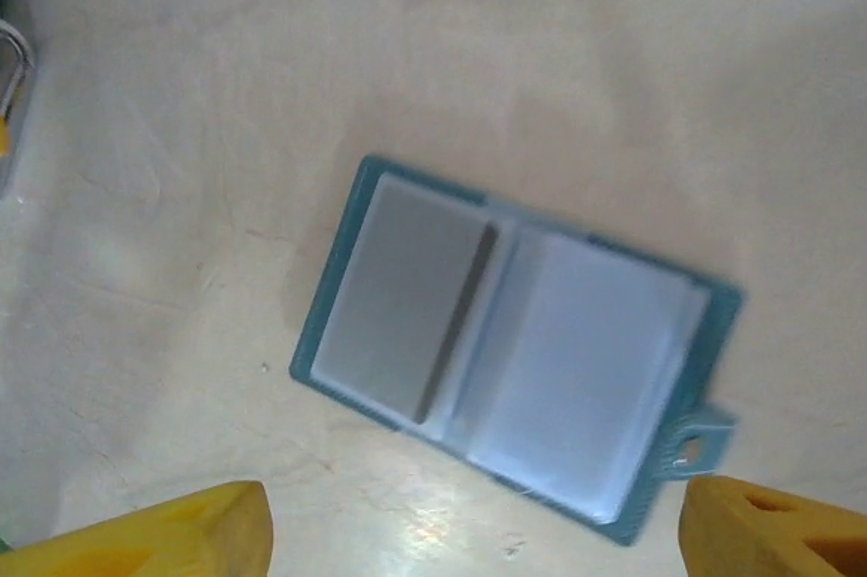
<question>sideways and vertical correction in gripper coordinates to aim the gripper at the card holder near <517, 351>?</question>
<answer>18 mm to the right; 46 mm down</answer>
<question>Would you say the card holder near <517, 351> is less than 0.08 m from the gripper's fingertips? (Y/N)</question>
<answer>N</answer>
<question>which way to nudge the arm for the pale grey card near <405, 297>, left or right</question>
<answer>Left</answer>
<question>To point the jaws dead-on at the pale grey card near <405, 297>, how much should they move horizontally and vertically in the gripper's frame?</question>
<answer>27 mm to the left; 36 mm down</answer>
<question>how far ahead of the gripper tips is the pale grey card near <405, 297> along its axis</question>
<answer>147 mm</answer>
